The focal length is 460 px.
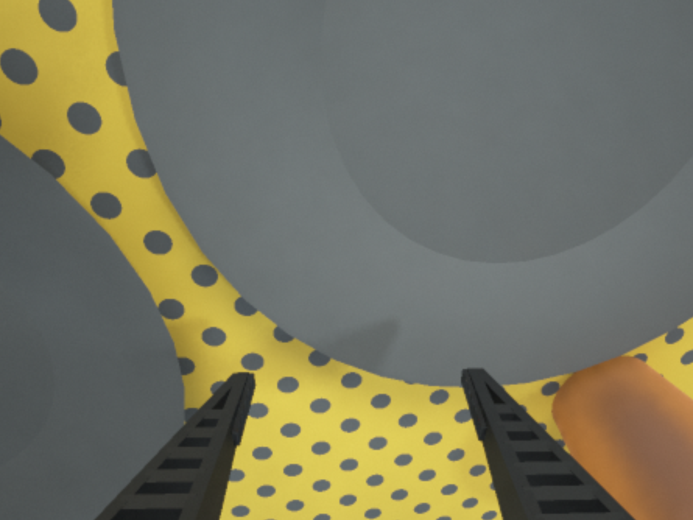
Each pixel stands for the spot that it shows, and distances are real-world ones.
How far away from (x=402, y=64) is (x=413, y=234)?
0.188ft

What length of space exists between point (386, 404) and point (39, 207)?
155mm

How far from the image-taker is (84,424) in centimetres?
18.8

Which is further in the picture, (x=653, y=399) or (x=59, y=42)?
(x=653, y=399)

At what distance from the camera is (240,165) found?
0.469 ft

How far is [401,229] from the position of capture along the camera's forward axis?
16.8 centimetres

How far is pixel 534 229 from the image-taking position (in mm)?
174

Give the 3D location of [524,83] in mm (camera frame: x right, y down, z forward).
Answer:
(57, -57, 149)

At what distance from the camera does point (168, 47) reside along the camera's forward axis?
4.90 inches

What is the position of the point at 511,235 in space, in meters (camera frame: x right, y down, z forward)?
(0.063, -0.009, 0.174)

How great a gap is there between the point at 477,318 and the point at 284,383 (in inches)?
3.42

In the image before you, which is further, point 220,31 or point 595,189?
point 595,189

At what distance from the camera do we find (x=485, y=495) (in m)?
0.255

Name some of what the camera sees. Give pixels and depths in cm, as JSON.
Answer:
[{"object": "cup", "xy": [665, 463], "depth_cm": 16.2}, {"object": "plate", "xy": [457, 156], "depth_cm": 15.8}]

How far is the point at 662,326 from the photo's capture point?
18.7 cm

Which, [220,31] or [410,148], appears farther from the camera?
[410,148]

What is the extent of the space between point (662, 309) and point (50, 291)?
23.1cm

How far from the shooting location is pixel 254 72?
0.134 metres
